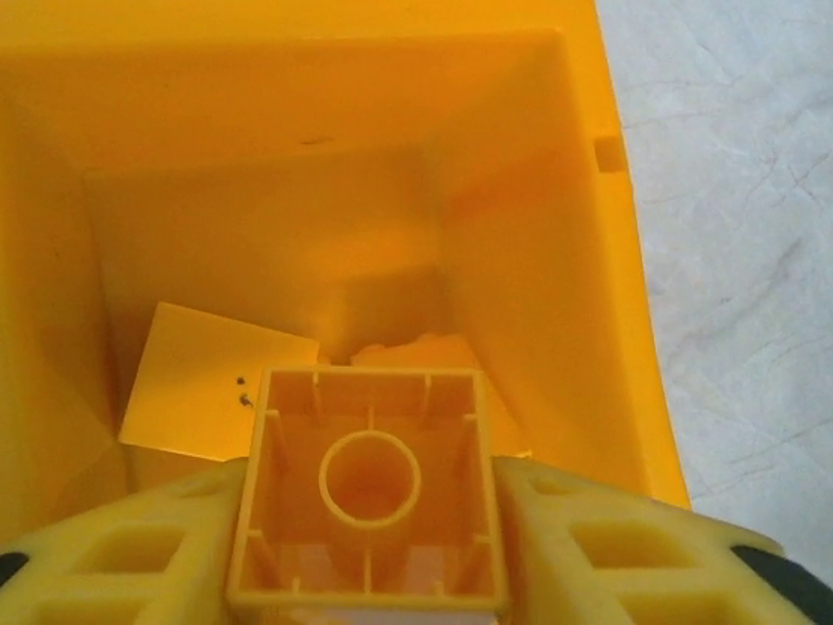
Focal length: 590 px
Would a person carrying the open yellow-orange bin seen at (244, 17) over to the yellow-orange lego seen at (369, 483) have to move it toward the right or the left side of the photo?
Right
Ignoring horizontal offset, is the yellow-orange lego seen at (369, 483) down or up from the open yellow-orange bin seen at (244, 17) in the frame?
Down
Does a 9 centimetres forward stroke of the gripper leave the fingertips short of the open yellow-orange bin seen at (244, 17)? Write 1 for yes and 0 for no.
0
